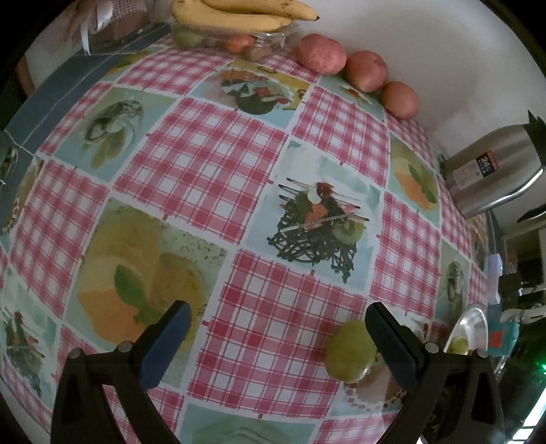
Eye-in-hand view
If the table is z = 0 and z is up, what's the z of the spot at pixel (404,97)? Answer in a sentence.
It's 0.043 m up.
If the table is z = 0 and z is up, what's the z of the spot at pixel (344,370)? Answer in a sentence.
It's 0.031 m up.
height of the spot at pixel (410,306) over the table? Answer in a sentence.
It's 0.000 m up.
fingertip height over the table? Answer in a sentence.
The drop is 0.025 m.
